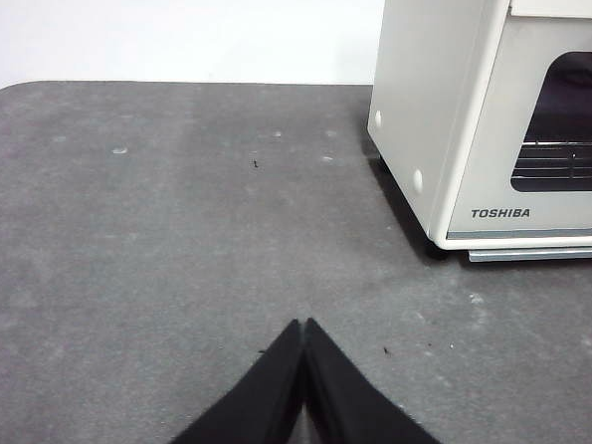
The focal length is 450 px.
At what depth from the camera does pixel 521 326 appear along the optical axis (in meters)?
0.290

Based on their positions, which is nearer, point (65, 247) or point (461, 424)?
point (461, 424)

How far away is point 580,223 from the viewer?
1.019ft

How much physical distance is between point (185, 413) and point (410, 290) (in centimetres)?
16.7

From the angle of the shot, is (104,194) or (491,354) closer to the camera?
(491,354)

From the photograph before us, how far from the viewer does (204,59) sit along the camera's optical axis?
665mm

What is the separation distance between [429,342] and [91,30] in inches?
23.99

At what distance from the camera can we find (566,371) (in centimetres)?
25.9

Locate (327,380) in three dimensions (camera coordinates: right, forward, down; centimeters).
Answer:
(0.6, 8.6, 3.0)

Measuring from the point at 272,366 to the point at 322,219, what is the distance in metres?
0.294

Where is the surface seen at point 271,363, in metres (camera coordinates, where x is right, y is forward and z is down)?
(-0.005, 0.096, 0.030)

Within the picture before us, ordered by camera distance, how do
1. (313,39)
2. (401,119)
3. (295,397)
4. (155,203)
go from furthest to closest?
(313,39), (155,203), (401,119), (295,397)

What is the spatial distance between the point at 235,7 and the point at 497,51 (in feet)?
1.594

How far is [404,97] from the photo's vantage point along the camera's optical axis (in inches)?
14.05

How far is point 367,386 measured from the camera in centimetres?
8.1

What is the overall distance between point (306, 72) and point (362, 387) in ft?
2.170

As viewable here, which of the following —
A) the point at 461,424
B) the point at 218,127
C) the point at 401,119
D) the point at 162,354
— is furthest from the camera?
the point at 218,127

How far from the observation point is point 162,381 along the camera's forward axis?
24.6 centimetres

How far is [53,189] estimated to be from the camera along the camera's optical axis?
0.409 metres

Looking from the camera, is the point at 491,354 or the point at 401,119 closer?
the point at 491,354

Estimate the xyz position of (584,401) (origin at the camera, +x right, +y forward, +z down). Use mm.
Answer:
(157, 243, 98)

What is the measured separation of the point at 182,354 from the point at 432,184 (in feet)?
0.635

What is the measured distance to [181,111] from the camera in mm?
587
